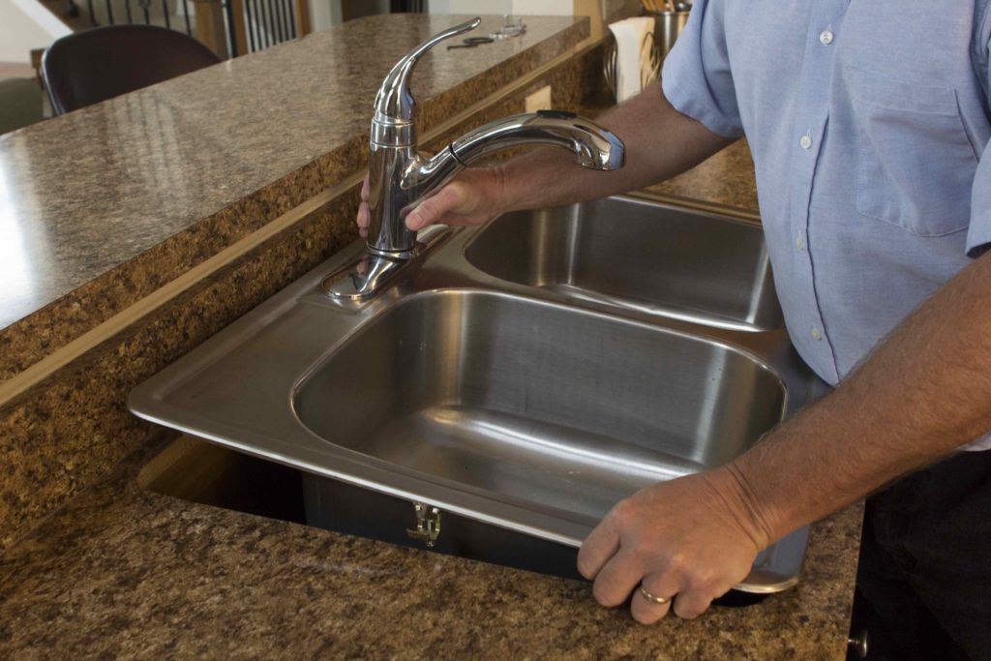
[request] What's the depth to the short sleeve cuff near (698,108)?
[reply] Approx. 1.54 m
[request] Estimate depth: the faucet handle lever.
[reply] Approx. 1.36 m
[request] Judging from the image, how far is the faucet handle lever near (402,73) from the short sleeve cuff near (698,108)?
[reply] Approx. 0.35 m
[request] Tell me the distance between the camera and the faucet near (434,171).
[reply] Approx. 1.40 m
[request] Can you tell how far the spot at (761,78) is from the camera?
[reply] Approx. 1.37 m
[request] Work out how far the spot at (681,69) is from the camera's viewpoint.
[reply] Approx. 1.53 m
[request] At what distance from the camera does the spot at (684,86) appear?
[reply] Approx. 1.53 m
